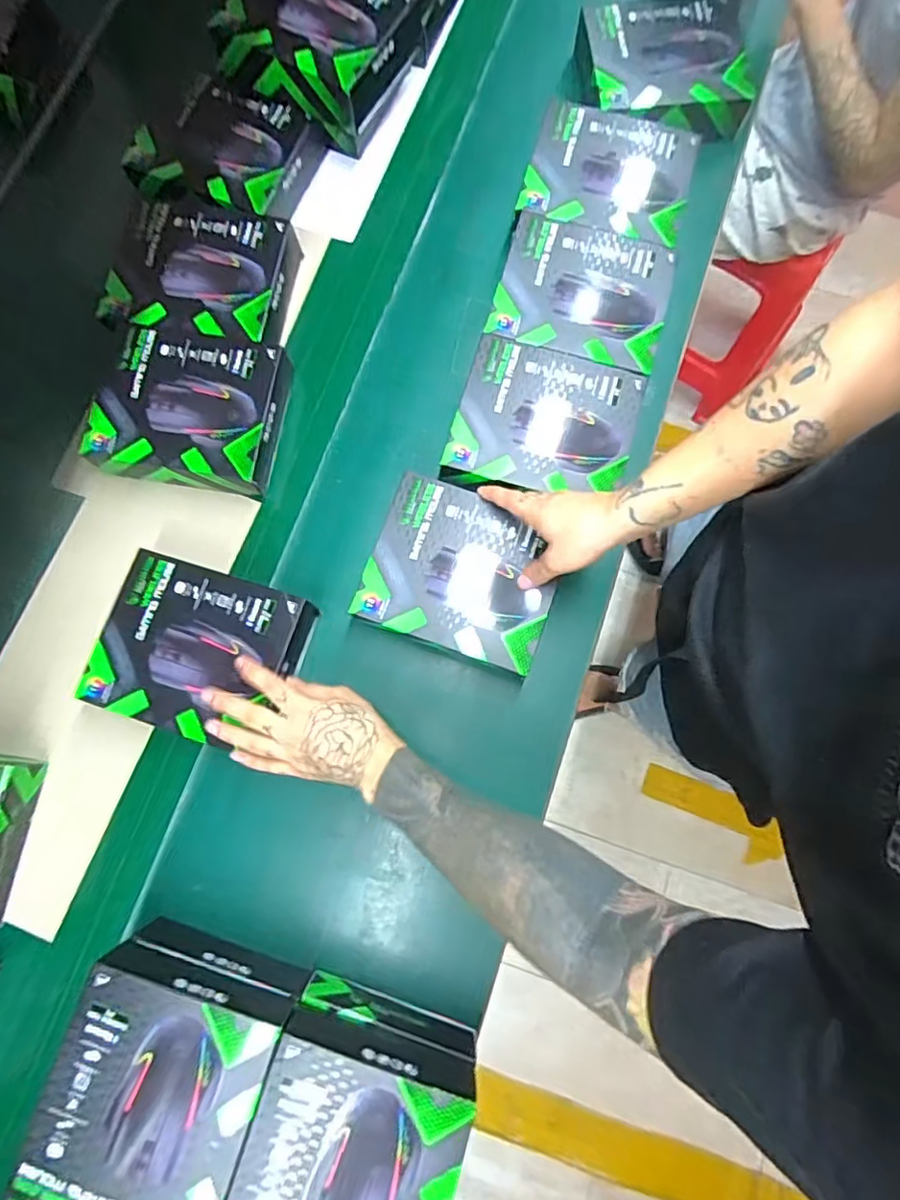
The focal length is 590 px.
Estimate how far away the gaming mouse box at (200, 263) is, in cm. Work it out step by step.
Endpoints: (118, 252), (290, 299)
Actual span ≈ 19.8 cm
Span in pixels = √((290 − 118)² + (299 − 252)²) = 178 px
Distance = focal length × actual span ÷ span in pixels = 590 × 19.8 ÷ 178 = 65.6 cm
